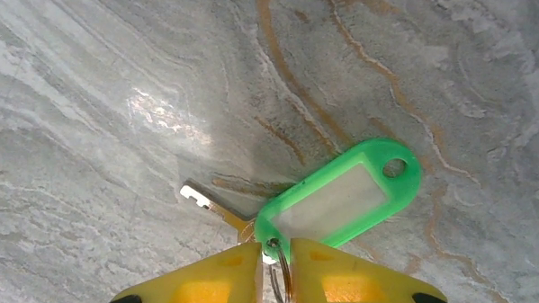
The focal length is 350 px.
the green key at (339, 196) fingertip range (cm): 2
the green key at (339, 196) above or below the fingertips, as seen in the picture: above
